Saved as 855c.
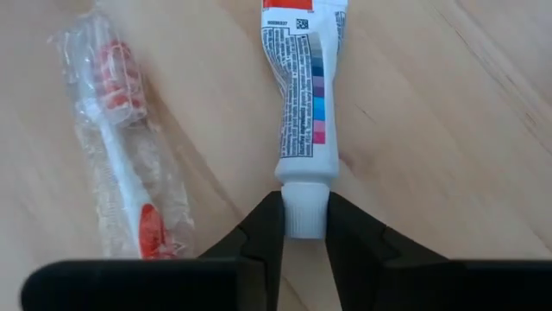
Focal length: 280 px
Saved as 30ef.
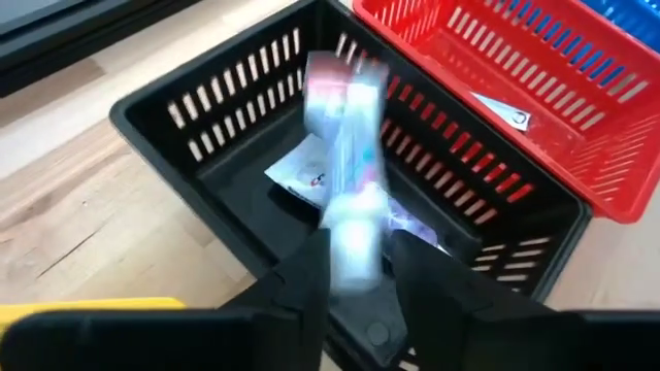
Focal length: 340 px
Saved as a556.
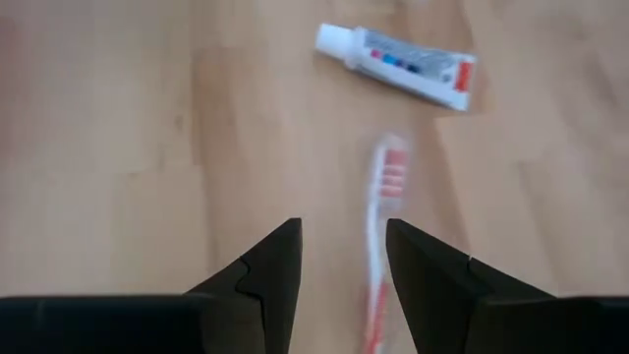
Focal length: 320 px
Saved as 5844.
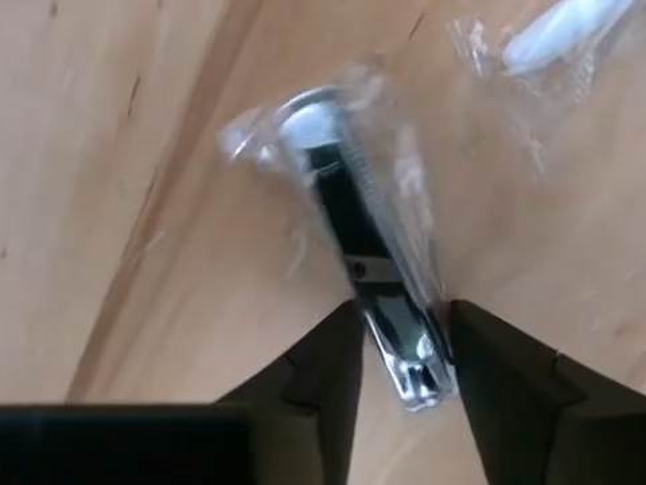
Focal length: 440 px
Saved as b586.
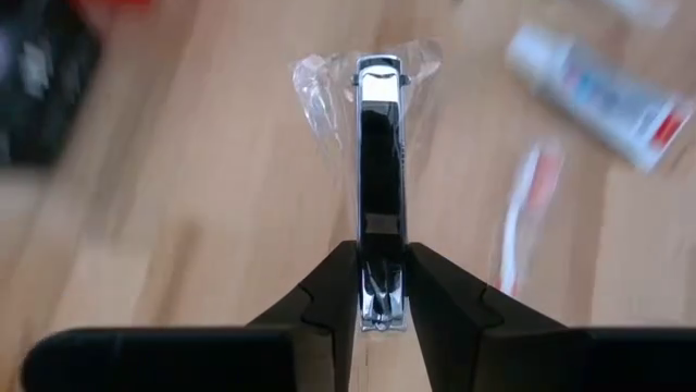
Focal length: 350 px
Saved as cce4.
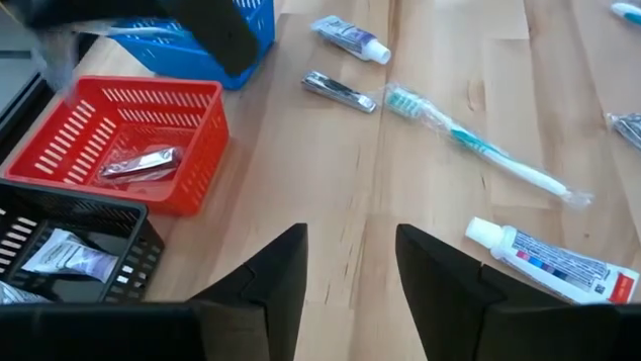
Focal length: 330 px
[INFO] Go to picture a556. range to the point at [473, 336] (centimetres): 5.8
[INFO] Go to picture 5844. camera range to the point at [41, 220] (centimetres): 10.1
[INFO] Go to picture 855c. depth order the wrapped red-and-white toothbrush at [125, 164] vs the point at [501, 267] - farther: wrapped red-and-white toothbrush at [125, 164]
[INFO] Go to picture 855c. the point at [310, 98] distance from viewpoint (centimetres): 10.0
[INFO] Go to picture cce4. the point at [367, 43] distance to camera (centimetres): 32.4
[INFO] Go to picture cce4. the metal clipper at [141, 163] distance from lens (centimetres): 30.2
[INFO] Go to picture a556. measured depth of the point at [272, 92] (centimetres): 18.7
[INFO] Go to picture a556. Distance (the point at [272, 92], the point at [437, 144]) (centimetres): 10.3
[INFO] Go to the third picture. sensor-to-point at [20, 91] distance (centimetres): 16.8
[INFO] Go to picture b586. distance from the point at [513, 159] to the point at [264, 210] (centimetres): 14.0
